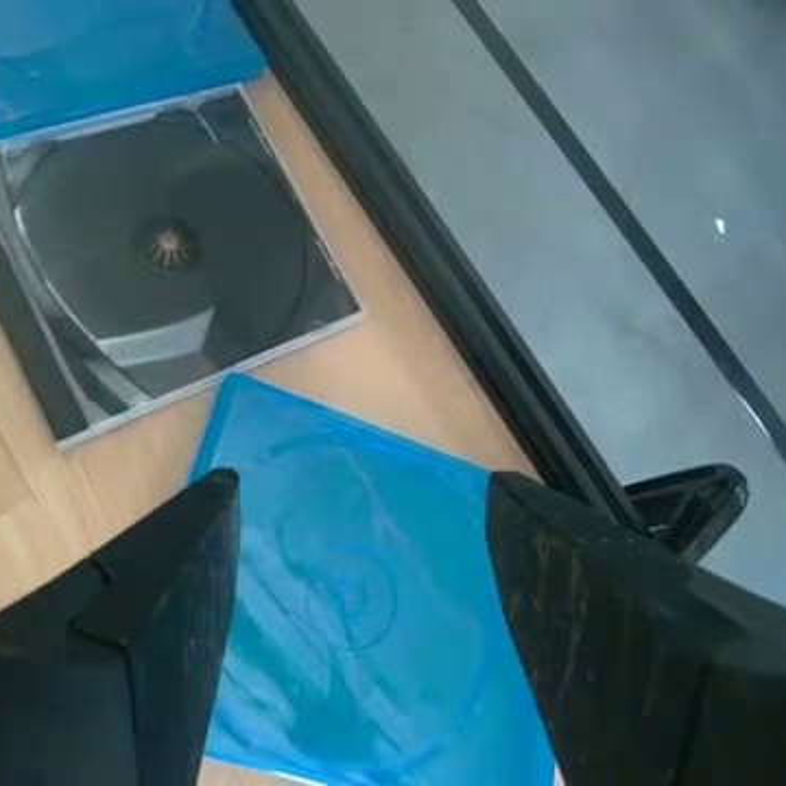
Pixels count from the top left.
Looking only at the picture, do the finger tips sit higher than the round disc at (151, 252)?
No.

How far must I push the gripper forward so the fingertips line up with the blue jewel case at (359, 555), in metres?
0.149 metres.

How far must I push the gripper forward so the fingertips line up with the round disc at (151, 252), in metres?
0.205 metres.

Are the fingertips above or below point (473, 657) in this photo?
Above.

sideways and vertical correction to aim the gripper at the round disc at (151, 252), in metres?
Left by 0.071 metres / up by 0.008 metres.

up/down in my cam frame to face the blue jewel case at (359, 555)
Down.

